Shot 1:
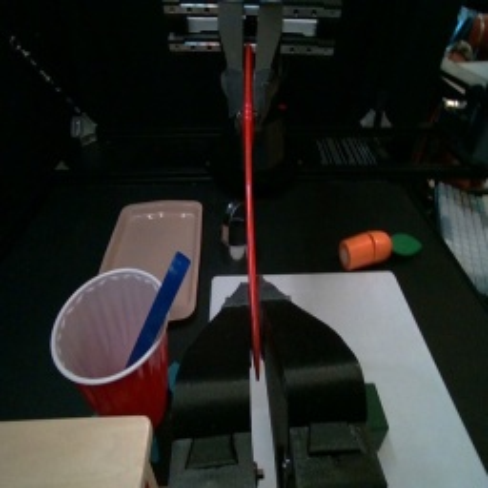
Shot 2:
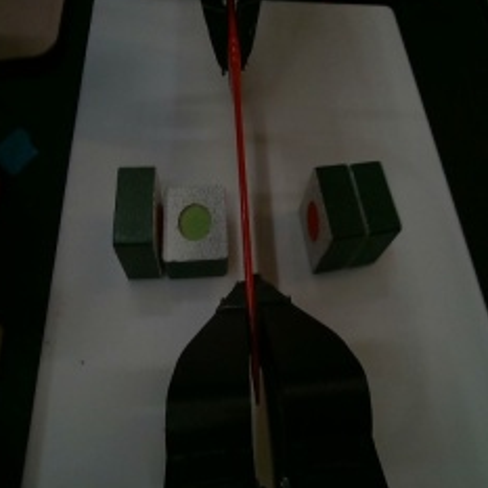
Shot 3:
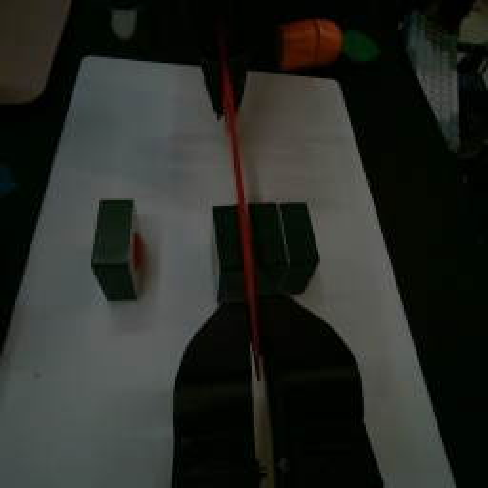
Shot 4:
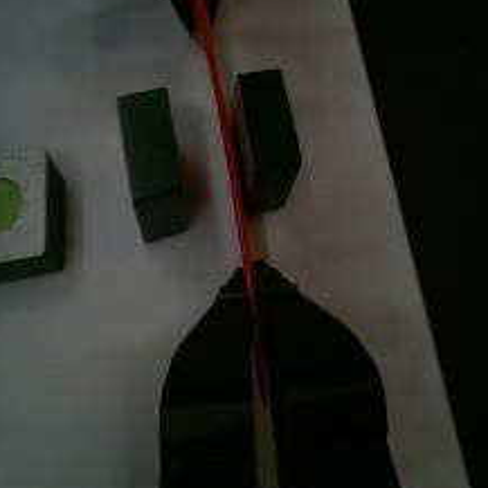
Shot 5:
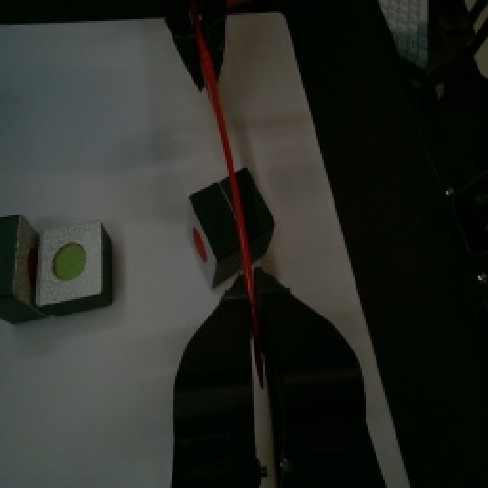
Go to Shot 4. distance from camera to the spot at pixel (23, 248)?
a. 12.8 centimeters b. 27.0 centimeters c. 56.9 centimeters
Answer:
a
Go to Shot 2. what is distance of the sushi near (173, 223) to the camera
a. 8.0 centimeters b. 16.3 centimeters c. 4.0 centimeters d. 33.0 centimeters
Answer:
b
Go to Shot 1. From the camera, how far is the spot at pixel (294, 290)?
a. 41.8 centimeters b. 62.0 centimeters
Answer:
a
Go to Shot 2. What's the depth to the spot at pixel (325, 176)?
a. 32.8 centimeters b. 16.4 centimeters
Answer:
b
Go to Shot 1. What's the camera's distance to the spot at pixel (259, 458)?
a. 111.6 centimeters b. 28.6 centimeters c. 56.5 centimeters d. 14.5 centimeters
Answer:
b
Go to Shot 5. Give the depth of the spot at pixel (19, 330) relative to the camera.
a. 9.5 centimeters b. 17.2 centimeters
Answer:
b
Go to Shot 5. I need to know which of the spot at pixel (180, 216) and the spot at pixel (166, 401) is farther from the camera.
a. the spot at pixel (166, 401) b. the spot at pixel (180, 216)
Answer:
b
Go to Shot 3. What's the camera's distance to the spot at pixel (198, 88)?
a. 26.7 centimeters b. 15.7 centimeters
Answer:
a
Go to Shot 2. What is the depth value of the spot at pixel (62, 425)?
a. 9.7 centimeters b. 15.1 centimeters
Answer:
b
